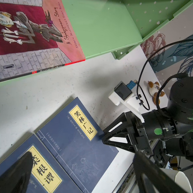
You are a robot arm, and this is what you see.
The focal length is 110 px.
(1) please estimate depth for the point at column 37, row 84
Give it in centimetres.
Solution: 26.1 cm.
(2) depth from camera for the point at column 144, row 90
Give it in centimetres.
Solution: Roughly 55.2 cm.
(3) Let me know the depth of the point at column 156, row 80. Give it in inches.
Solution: It's about 25.8 in away.
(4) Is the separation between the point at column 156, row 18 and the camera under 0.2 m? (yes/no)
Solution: No.
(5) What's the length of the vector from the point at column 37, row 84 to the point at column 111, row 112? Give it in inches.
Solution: About 9.8 in, straight-line.
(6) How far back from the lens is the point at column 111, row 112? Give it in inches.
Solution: The point at column 111, row 112 sits about 15.2 in away.
